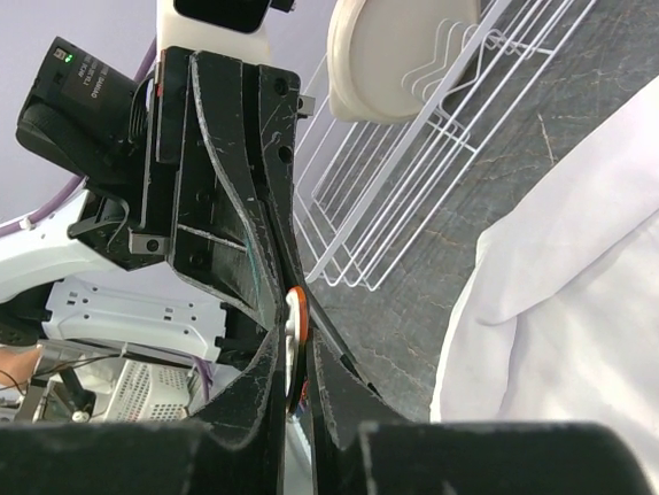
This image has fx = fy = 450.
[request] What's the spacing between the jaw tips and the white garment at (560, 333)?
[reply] Roughly 11.0 in.
